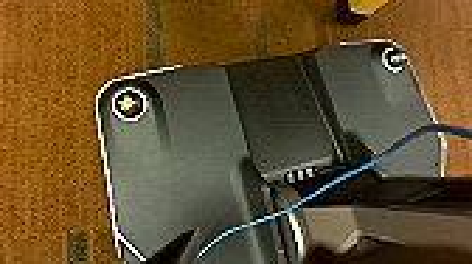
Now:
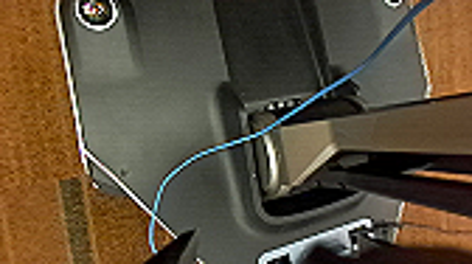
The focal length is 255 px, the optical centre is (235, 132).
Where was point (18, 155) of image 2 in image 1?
[33, 207]
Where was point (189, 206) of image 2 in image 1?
out of view
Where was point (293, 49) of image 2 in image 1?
[302, 117]
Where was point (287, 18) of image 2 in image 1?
[297, 89]
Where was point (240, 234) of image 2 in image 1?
out of view
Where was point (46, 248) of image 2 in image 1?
out of view
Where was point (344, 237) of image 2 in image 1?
out of view
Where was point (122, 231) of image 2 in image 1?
out of view
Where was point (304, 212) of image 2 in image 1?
out of view
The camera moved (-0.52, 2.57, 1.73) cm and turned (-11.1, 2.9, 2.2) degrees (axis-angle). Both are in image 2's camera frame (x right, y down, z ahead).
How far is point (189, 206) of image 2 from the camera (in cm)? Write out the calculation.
Same point in image 1: out of view, so can't triangulate
Depth ≈ 37.5 cm
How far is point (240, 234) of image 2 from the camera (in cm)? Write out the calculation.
Same point in image 1: out of view, so can't triangulate
Depth ≈ 38.9 cm
